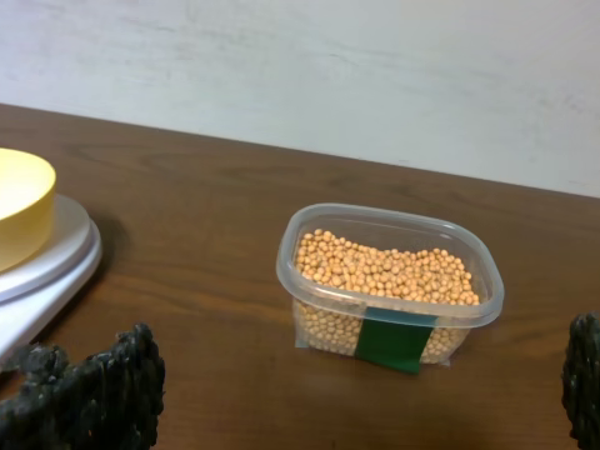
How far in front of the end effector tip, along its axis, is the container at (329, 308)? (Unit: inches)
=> 5.3
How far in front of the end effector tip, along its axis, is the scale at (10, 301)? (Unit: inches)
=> 5.7
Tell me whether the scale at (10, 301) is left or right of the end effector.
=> left
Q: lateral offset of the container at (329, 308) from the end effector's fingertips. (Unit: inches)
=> left: 0.7
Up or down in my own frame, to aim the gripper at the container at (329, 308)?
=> down
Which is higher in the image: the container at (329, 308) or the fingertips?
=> the container at (329, 308)
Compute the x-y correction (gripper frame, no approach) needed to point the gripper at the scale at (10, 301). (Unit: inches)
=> left: 9.0 / down: 3.4
